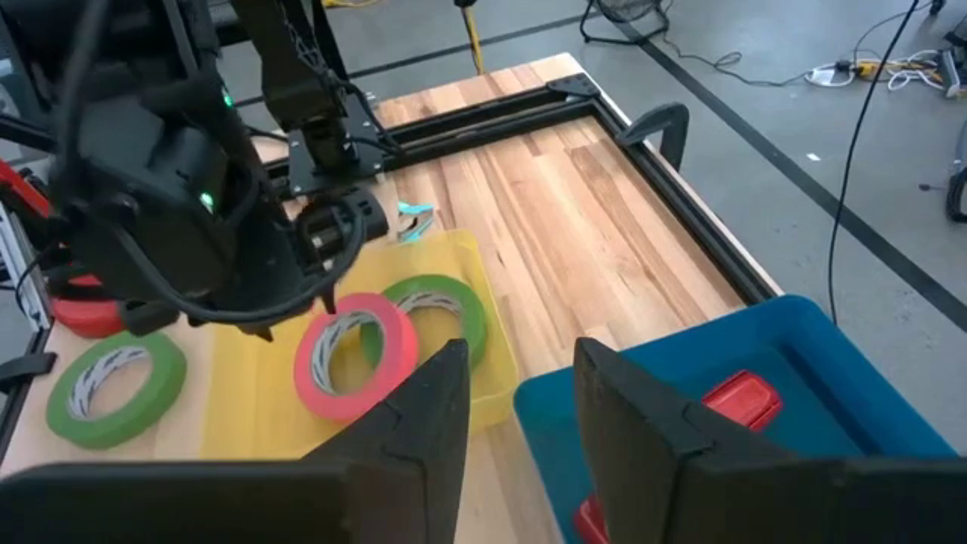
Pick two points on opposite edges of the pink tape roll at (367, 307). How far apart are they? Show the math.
Actual size ~ 11.9 cm
Opposite edges: (298, 395), (407, 317)
Apparent size = sqrt((407 - 298)**2 + (395 - 317)**2) = 134 px
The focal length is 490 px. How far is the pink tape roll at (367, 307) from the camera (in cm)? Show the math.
Depth = focal length * actual size / apparent size = 490 * 11.9 / 134 = 43.5 cm
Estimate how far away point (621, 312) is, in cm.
48.3
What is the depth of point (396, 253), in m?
0.52
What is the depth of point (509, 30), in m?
2.80
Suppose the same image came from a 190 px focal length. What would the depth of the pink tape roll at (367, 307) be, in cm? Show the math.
Depth = focal length * actual size / apparent size = 190 * 11.9 / 134 = 16.9 cm
